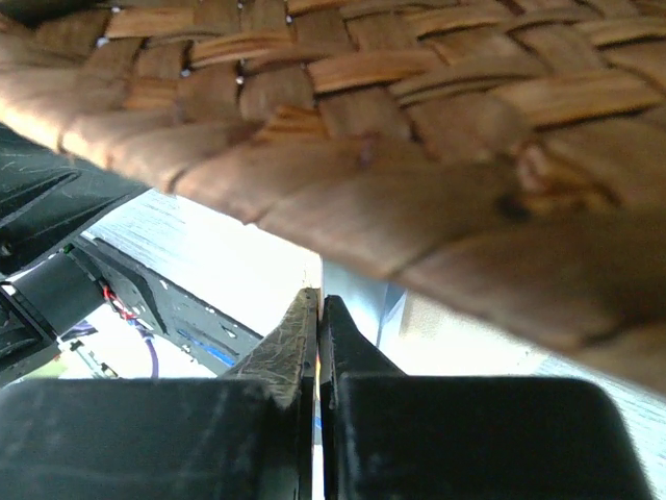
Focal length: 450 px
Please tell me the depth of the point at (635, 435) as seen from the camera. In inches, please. Roughly 5.0 inches
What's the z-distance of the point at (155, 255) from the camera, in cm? Roughly 30.9 centimeters
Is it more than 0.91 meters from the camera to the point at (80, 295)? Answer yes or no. No
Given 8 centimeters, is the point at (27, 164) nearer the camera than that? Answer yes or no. No
